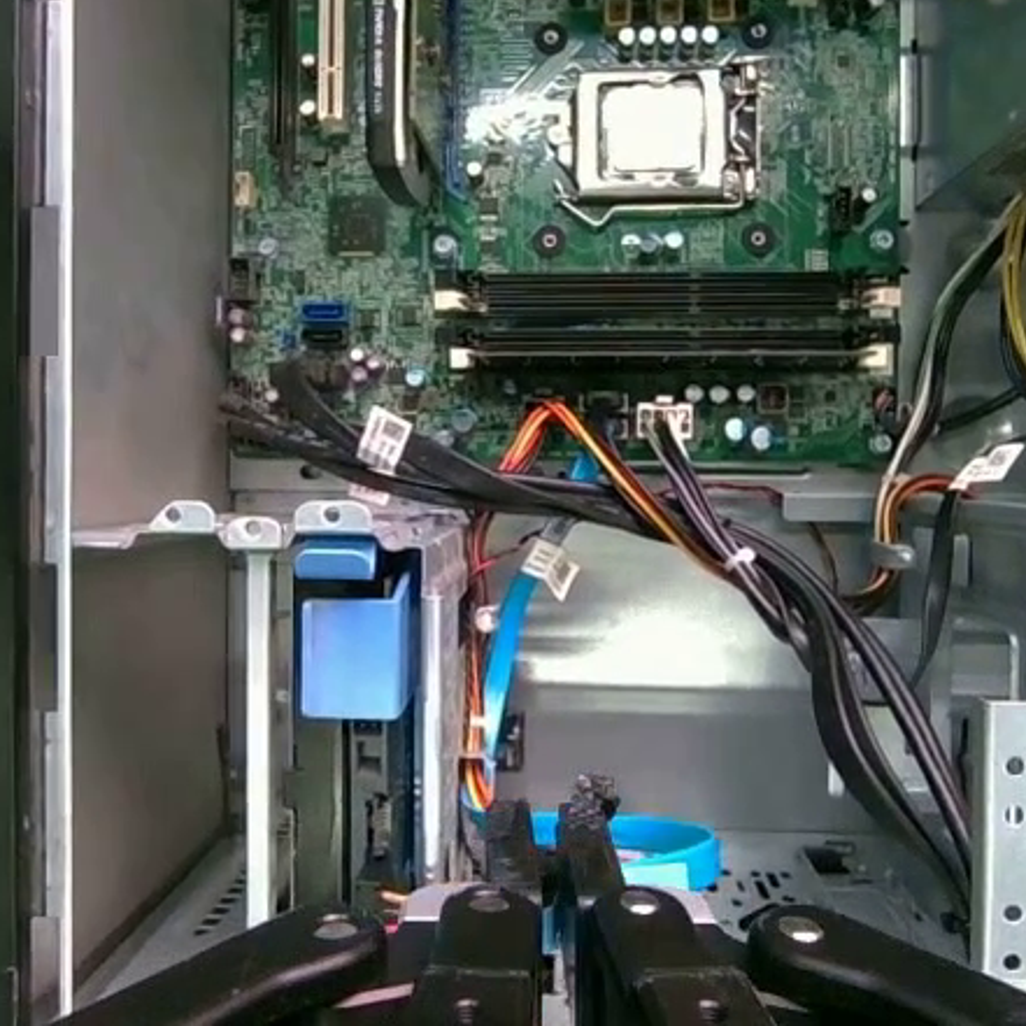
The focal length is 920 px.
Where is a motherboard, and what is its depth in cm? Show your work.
Pixel: (571, 154)
Edge pixels: (233, 187), (899, 187)
Span in pixels = 899 - 233 = 666 px
True span ≈ 24.1 cm
Depth = focal length * true span / span in pixels = 920 * 24.1 / 666 = 33.3 cm
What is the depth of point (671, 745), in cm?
35.1
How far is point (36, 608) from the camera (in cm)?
19.4
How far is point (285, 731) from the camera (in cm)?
21.0
